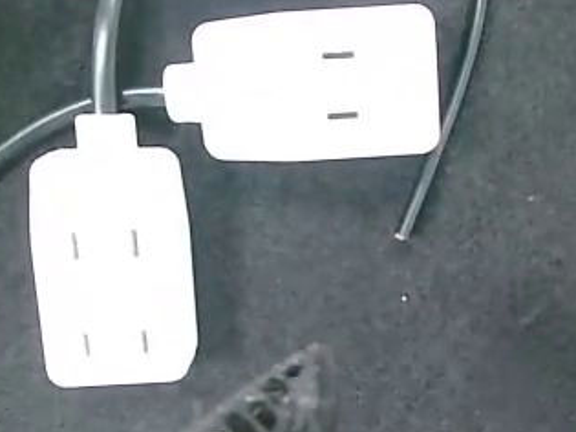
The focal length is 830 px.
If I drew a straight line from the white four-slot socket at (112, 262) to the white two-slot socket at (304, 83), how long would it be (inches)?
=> It's about 2.1 inches.
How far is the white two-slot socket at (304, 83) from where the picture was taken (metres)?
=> Approximately 0.168 metres.
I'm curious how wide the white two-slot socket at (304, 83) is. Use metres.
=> That'd be about 0.029 metres.
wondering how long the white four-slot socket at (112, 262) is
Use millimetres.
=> My estimate is 56 millimetres.
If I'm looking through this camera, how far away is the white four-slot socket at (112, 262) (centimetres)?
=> I'd estimate 17.1 centimetres.
